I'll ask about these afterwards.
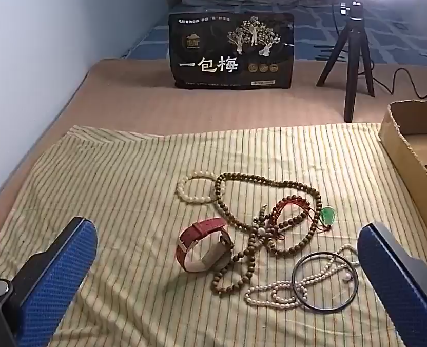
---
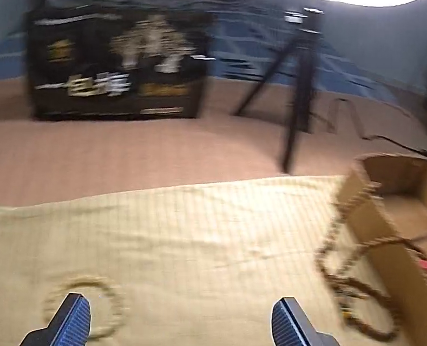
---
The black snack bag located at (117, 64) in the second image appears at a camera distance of 15.2 inches.
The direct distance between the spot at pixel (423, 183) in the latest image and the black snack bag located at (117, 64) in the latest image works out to 17.2 inches.
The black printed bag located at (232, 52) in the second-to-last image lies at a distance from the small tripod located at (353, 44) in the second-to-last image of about 8.8 inches.
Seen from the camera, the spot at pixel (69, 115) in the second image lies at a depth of 15.9 inches.
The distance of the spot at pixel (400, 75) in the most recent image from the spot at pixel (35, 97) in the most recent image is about 87.2 inches.
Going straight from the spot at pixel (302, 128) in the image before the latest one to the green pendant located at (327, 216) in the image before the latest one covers 7.1 inches.
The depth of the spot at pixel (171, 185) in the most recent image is 13.7 inches.
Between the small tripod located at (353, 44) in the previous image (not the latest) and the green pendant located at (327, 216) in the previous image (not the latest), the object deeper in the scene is the small tripod.
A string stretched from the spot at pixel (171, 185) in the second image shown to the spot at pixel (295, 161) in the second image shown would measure 7.0 inches.
